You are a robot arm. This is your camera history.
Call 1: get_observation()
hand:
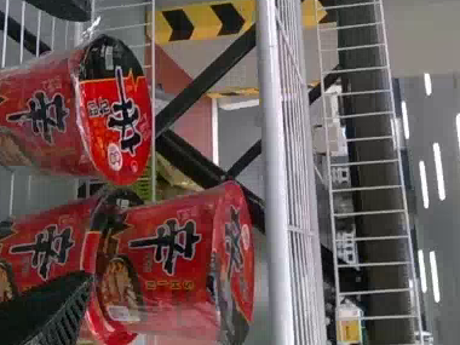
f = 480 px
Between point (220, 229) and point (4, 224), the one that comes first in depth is point (220, 229).
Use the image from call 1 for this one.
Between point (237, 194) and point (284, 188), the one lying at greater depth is point (237, 194).
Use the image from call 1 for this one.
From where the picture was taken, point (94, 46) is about forty-three centimetres away.
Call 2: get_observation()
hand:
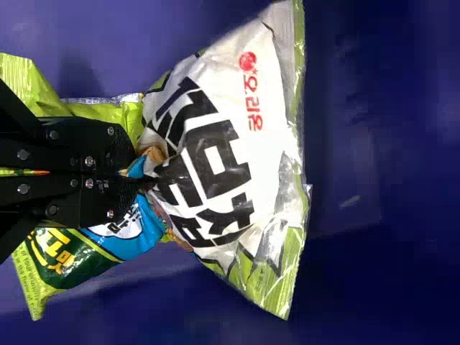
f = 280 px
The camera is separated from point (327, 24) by twenty centimetres.
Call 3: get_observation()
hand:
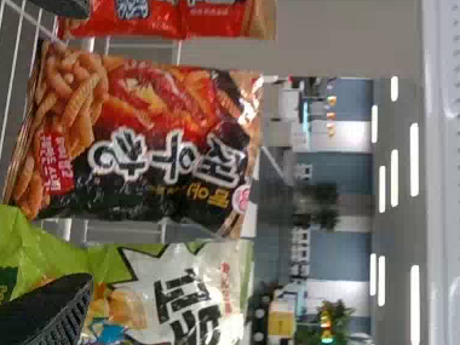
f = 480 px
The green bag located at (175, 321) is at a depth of thirty-nine centimetres.
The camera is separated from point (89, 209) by forty-one centimetres.
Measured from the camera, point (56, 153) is thirty-nine centimetres away.
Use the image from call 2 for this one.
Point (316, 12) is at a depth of twenty centimetres.
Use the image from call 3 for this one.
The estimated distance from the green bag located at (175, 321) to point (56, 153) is sixteen centimetres.
